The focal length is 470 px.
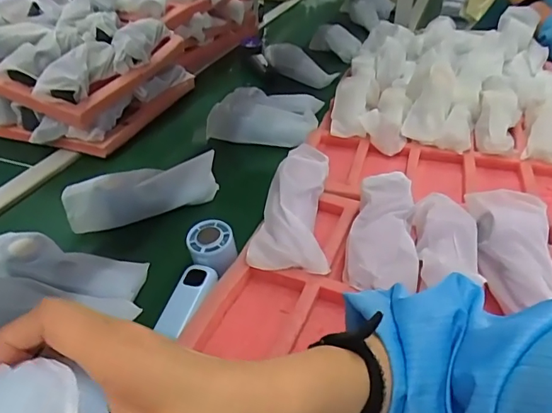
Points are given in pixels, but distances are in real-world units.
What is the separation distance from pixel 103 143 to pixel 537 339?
0.68 meters

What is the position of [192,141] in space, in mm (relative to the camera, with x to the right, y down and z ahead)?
(-191, -149, 1068)

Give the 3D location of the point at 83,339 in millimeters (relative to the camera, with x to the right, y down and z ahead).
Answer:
(-90, 62, 218)

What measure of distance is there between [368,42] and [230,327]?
756 mm

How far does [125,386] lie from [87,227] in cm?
43.2

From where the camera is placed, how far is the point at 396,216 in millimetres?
541

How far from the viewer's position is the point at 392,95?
0.86 metres

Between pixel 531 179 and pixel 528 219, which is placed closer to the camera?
pixel 528 219

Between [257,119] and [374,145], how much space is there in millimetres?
206

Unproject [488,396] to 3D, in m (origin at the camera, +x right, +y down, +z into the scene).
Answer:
(0.127, 0.114, 0.280)

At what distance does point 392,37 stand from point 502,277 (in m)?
0.65

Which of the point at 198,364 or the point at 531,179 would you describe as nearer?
the point at 198,364

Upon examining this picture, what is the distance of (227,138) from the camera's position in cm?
81.5

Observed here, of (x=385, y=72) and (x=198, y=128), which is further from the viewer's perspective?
(x=198, y=128)

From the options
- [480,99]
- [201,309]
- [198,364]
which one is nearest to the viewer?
[198,364]

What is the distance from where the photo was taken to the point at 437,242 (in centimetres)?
51.8

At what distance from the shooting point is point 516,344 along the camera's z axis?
0.29 meters

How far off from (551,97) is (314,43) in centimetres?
59.3

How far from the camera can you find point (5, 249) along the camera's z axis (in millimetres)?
508

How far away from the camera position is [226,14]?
3.671 ft

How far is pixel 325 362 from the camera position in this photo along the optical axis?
1.004 feet

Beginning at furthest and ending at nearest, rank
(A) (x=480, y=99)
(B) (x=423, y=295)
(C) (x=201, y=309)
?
(A) (x=480, y=99) → (C) (x=201, y=309) → (B) (x=423, y=295)

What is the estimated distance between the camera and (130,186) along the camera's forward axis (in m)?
0.62
